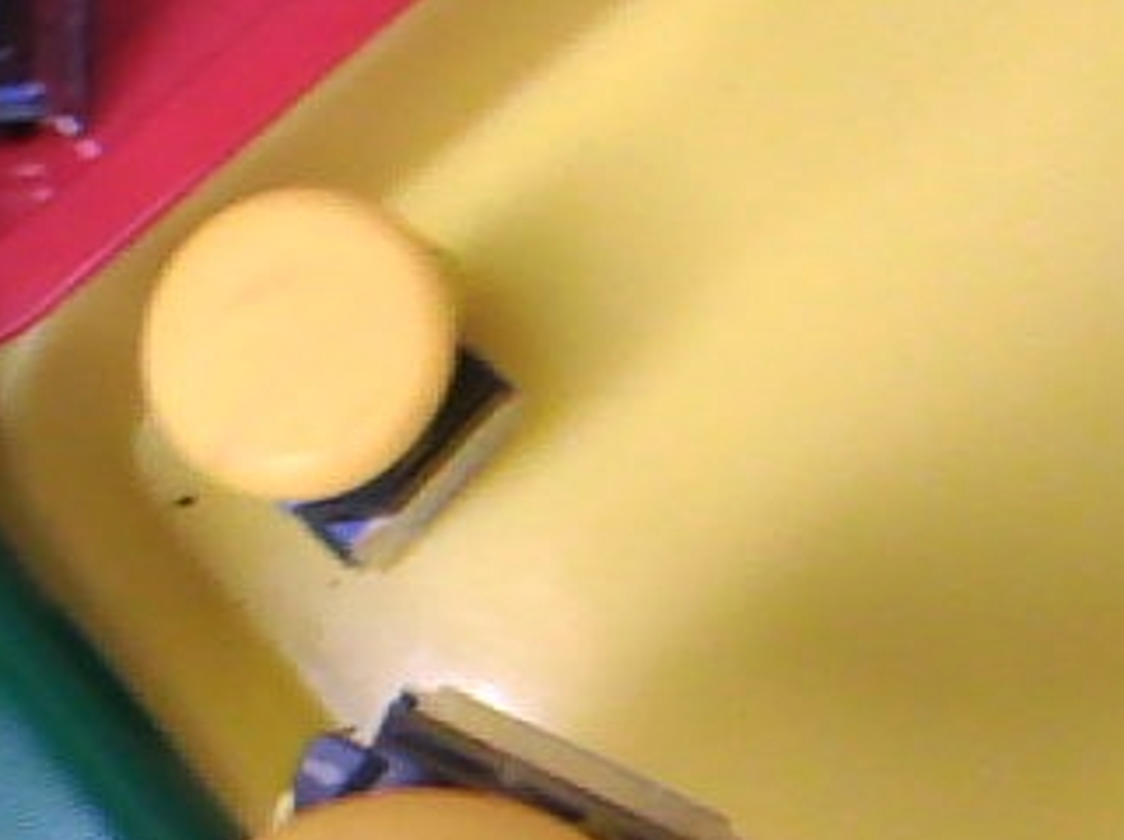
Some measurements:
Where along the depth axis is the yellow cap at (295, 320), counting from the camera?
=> About 0.210 m.
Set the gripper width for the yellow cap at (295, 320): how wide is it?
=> About 0.038 m.
